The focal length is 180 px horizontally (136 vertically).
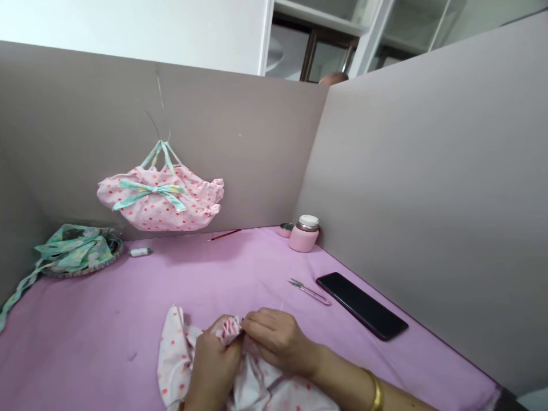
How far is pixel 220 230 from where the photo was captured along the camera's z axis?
664 millimetres

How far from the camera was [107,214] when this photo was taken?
446 millimetres

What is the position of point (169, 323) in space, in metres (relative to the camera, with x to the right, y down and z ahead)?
(-0.185, 0.281, 0.284)

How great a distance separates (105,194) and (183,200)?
177 mm

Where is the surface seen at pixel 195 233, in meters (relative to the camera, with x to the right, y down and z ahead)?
(-0.293, 0.141, 0.620)

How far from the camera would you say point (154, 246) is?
0.510 metres

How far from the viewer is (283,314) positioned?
0.885 ft

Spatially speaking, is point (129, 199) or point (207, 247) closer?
point (129, 199)

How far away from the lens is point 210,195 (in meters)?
0.465

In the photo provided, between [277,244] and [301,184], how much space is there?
11.61 inches

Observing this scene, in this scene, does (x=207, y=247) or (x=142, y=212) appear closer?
(x=142, y=212)

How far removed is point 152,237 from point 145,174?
33.2cm

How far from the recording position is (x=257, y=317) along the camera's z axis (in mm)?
253

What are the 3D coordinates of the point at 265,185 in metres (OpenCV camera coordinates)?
(-0.033, -0.096, 0.632)

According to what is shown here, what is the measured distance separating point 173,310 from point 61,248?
1.188 ft

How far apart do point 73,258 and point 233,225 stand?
460 mm

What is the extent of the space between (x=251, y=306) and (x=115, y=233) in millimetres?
472

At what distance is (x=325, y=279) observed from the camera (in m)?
0.497

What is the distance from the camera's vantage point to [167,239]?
55.6 cm

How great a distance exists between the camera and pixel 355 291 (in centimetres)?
47.7
